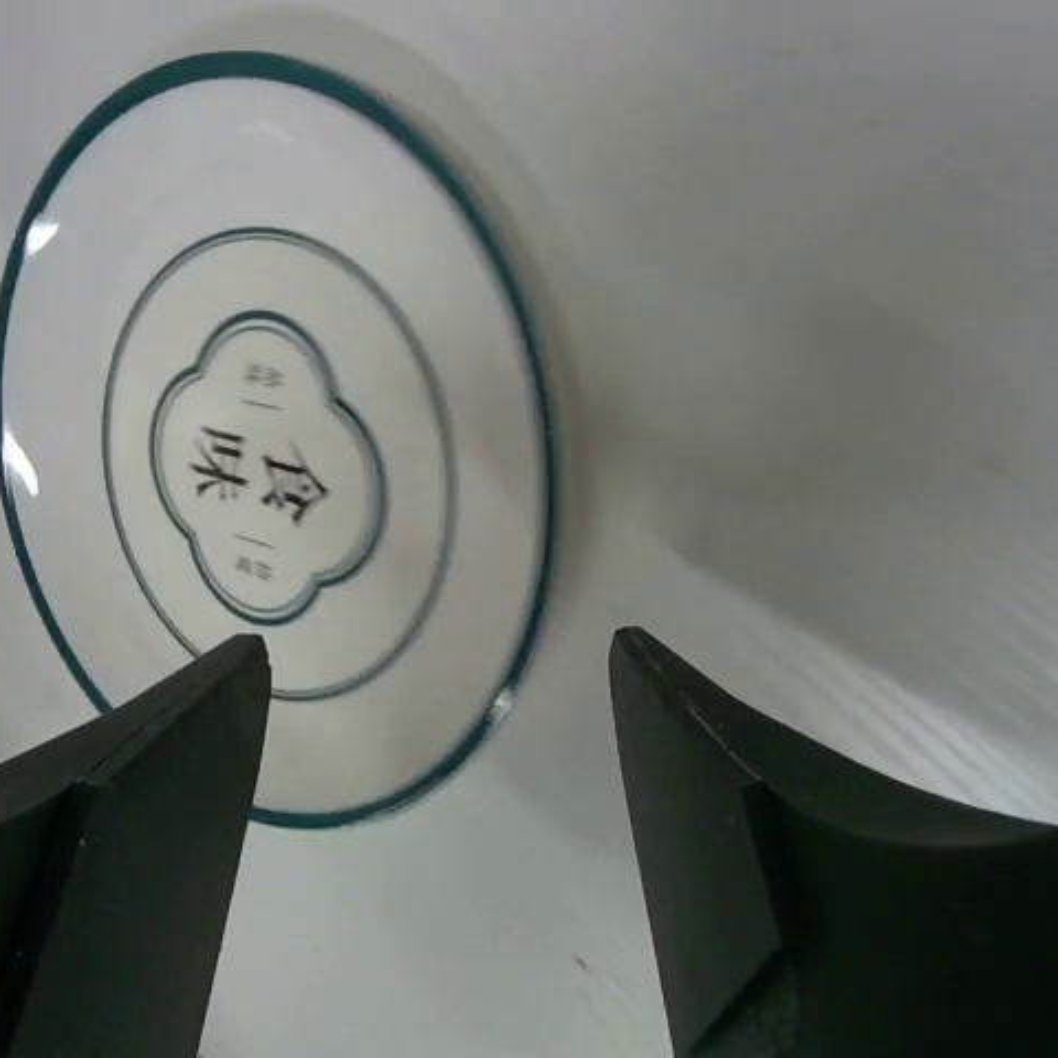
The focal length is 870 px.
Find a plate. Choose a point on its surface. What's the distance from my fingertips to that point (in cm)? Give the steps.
Where the fingertips would meet: pixel (438, 648), depth ≈ 14.9 cm
Plate: pixel (272, 395), depth ≈ 21.5 cm
Forward = object depth - fingertip depth = 21.5 - 14.9 = 6.6 cm
Right of the fingertips ≈ -4.4 cm
Down from the fingertips ≈ -5.4 cm
Straight-line distance = √(forward² + right² + down²) = √(6.6² + (-4.4)² + (-5.4)²) = 9.6 cm
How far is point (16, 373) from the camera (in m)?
0.296
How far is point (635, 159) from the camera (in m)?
0.148
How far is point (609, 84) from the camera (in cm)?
14.7
